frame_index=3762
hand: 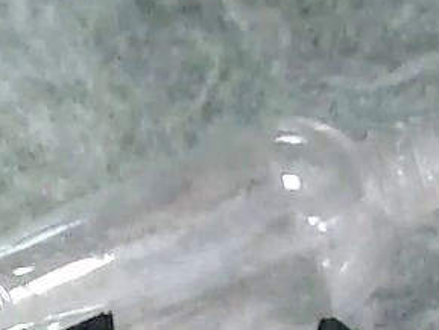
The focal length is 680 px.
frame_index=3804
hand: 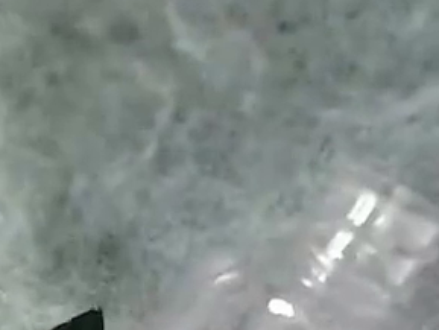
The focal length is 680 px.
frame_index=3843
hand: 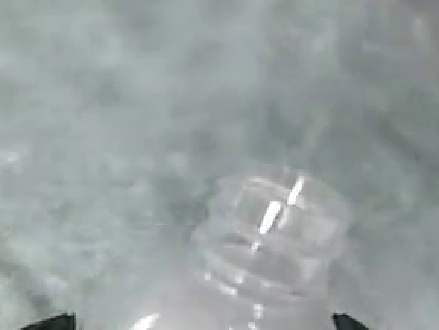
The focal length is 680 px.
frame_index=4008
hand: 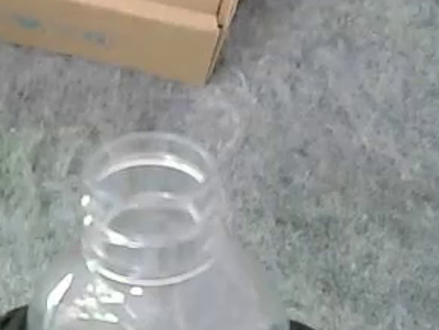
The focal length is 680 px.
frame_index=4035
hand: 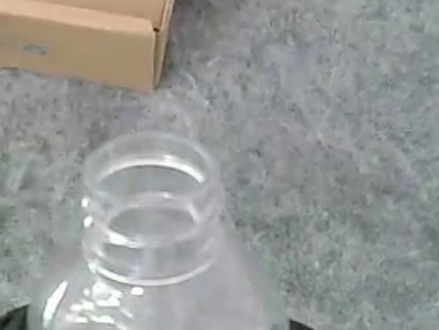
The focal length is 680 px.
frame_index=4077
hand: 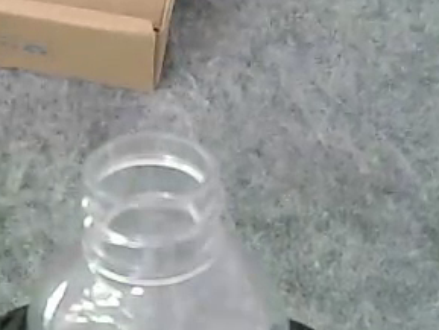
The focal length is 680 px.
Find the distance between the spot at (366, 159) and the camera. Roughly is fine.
Maybe 10 in.

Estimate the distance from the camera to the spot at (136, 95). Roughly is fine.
10 in.

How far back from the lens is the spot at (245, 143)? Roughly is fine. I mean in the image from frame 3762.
Roughly 6 in.

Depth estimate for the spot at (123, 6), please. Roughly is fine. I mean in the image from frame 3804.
Approximately 4 in.

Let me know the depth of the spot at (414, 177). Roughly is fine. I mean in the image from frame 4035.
It's about 10 in away.

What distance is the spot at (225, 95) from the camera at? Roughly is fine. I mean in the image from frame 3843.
Approximately 6 in.

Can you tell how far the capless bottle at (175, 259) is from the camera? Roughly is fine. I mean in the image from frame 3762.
Maybe 6 in.

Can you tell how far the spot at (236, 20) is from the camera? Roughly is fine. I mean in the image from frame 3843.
6 in.

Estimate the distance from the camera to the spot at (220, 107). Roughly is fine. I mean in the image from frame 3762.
I'd say 6 in.

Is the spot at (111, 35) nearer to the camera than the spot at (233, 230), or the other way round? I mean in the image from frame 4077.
The spot at (111, 35) sits closer.

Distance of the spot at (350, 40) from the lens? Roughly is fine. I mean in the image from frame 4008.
About 11 in.

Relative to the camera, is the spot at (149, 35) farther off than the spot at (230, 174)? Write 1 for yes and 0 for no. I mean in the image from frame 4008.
0

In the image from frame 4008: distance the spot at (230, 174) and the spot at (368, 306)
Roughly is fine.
The distance is about 3 in.

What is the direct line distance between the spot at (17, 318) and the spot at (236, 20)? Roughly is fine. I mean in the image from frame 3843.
It's about 3 in.

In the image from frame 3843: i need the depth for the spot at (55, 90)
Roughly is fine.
6 in.

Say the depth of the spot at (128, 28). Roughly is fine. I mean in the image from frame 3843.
Roughly 5 in.

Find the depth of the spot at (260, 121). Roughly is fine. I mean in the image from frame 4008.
It's roughly 10 in from the lens.

